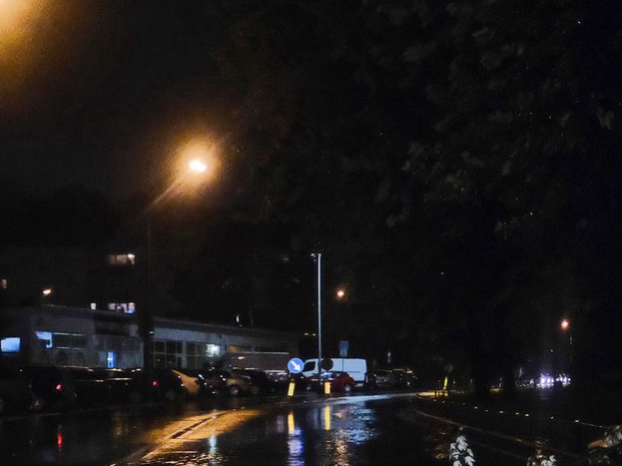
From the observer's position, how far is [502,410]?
117 feet

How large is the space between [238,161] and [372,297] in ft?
52.8

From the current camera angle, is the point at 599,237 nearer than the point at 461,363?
Yes

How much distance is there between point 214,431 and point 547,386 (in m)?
47.6

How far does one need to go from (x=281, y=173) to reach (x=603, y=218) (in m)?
6.72

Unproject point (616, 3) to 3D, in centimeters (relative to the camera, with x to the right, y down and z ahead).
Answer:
(352, -265, 1582)

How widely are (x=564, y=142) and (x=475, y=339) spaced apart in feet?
87.7

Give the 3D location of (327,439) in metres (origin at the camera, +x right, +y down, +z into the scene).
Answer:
(0.36, 4.40, 29.25)

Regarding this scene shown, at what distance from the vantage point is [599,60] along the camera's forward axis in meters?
16.0

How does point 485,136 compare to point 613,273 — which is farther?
point 613,273

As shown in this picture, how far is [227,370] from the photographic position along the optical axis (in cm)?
6987

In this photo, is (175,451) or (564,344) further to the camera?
(564,344)

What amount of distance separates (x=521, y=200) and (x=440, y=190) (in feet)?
3.96

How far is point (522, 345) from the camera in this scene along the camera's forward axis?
149 ft

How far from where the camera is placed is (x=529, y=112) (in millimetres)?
16866

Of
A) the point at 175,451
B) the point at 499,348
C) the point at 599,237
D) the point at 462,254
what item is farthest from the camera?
the point at 499,348

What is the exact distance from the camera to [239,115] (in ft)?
82.6

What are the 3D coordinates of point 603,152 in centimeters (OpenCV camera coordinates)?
(378, -105, 1771)

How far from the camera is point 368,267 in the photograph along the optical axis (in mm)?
34845

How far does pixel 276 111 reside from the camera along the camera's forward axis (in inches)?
958

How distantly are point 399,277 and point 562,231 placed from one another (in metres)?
12.4

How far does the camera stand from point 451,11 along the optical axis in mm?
16509

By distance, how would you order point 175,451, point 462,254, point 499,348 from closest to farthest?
1. point 175,451
2. point 462,254
3. point 499,348
